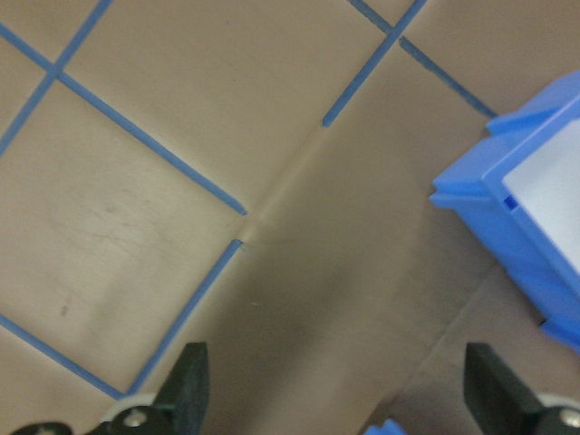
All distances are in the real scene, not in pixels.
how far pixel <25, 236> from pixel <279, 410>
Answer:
~298 mm
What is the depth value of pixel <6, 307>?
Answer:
Its depth is about 407 mm.
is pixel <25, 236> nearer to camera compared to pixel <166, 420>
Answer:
No
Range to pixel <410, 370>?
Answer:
Roughly 408 mm.
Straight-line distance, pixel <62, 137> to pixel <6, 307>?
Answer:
About 175 mm apart.
